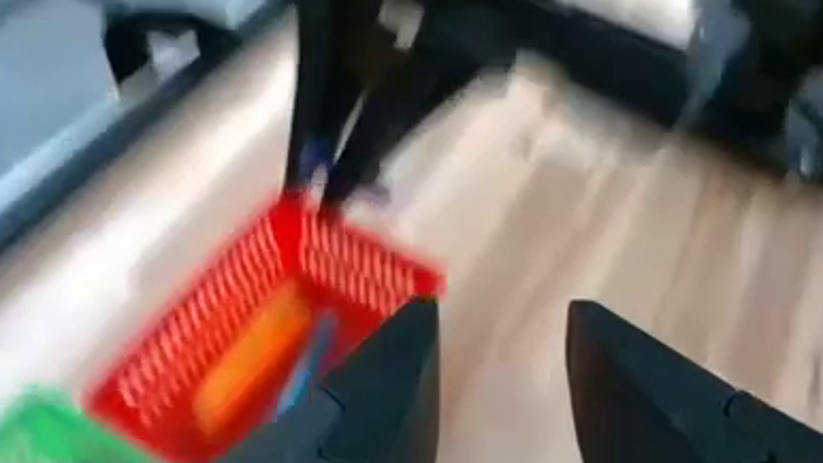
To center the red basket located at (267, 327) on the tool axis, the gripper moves 115 mm to the left and 137 mm down.
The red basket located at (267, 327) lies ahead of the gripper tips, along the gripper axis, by 248 mm.
